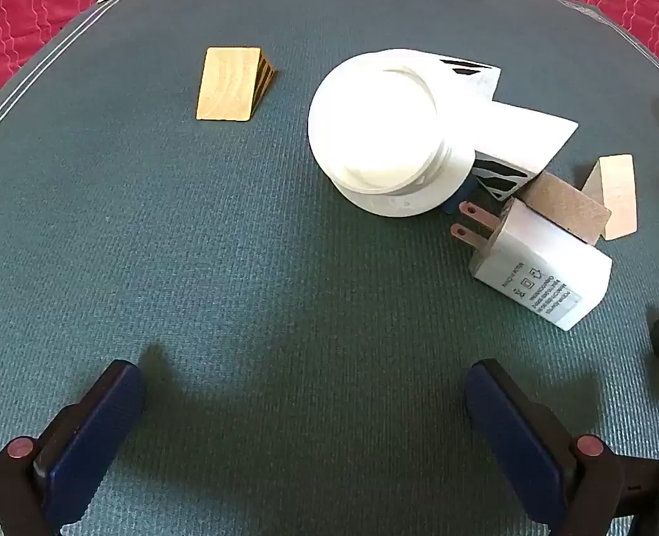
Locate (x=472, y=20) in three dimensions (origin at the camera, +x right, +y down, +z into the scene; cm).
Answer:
(14.0, -23.1, 29.9)

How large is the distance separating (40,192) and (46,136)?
5.6 centimetres

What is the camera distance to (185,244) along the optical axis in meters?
0.14

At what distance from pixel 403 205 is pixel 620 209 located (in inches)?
4.48

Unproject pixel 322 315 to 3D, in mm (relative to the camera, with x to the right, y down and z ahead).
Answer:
(-2, 15, 127)

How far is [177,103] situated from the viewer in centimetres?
19.6

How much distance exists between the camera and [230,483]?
0.10 metres

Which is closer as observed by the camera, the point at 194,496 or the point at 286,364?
the point at 194,496

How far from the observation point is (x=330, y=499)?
0.309 ft

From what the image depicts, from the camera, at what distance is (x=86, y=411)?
0.07 meters

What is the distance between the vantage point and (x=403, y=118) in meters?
0.12

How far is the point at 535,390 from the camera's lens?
113 millimetres

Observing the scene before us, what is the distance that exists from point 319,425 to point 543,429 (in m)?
0.06

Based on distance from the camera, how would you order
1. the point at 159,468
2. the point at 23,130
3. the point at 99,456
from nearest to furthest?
the point at 99,456 < the point at 159,468 < the point at 23,130

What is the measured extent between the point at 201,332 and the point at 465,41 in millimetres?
291

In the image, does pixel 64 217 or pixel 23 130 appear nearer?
pixel 64 217

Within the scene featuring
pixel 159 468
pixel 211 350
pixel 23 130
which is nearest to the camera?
pixel 159 468

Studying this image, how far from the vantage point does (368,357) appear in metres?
0.12

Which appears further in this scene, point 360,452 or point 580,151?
point 580,151

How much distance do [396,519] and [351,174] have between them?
0.359ft

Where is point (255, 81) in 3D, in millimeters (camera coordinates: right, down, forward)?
(-37, -95, 180)

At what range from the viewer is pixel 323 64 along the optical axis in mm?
224

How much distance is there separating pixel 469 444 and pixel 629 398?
7.1 centimetres
